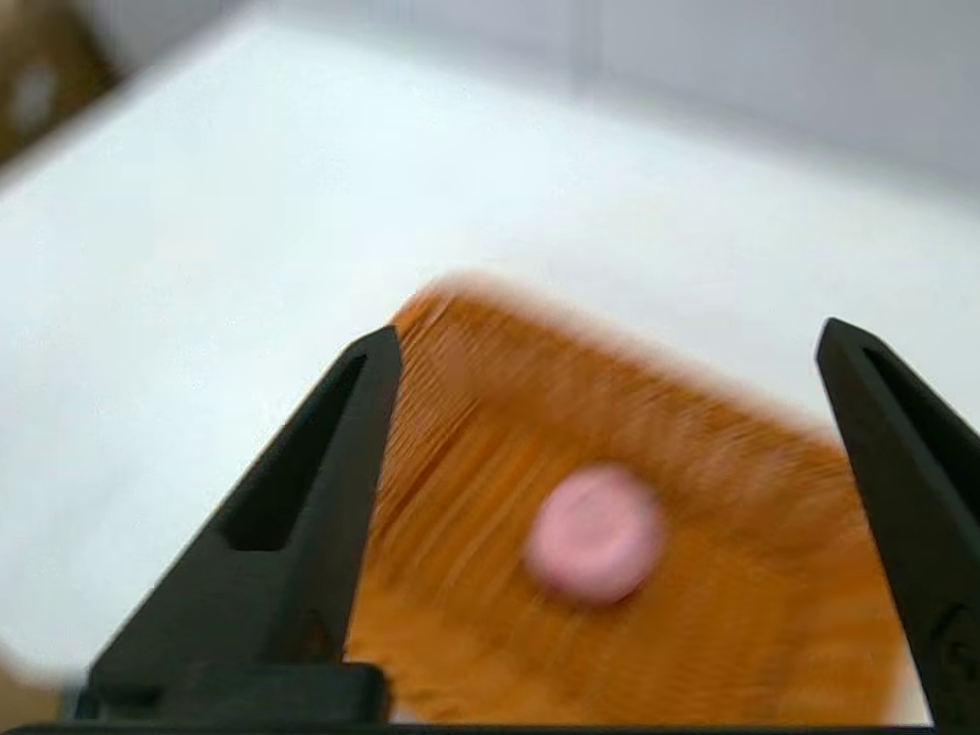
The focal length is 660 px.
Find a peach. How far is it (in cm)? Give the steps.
Position in the image: (594, 531)
Opposite edges: (568, 599), (627, 472)
Size in the image = √((627 − 568)² + (599 − 472)²) = 140 px
True size ≈ 6.8 cm
Distance from the camera = focal length × true size / size in the image = 660 × 6.8 / 140 = 32.1 cm
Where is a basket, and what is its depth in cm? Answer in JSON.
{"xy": [771, 573], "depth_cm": 34.1}
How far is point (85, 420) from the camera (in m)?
0.433
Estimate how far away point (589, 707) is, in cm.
31.0
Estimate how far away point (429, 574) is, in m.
0.354
